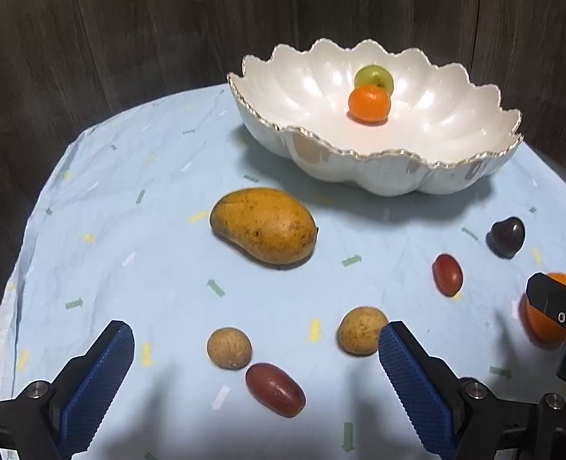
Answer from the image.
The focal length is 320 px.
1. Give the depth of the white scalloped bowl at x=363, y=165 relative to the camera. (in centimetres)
It's about 18.9cm away.
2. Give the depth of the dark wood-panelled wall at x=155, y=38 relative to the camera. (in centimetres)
It's about 41.0cm away.
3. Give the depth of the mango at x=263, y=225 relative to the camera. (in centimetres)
It's about 18.8cm away.
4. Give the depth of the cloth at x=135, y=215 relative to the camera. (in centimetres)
It's about 23.8cm away.
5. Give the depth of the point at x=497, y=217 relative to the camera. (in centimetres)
It's about 22.6cm away.
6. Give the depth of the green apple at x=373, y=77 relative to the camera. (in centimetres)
It's about 32.2cm away.
